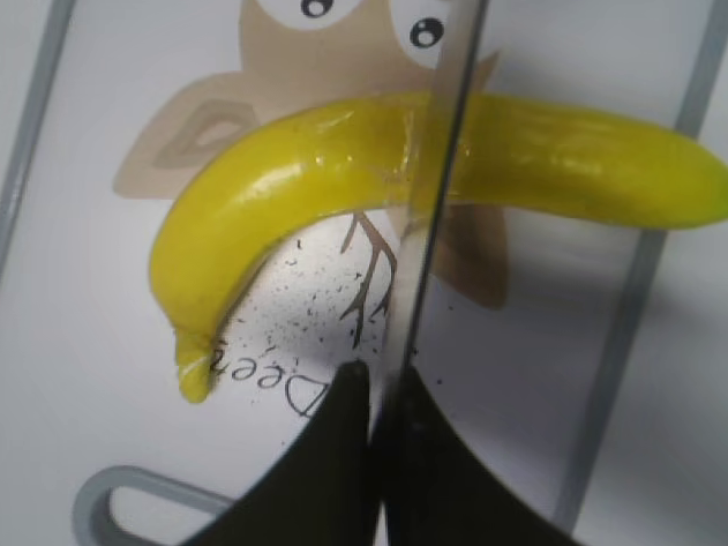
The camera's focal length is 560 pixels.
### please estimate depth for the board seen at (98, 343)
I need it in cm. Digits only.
21.0

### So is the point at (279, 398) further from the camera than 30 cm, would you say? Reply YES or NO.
NO

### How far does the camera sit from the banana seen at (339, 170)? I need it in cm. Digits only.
16.3

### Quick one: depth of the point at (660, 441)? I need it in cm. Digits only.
19.7

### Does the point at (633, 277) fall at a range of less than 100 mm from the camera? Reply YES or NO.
NO

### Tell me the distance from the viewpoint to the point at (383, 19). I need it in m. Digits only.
0.187

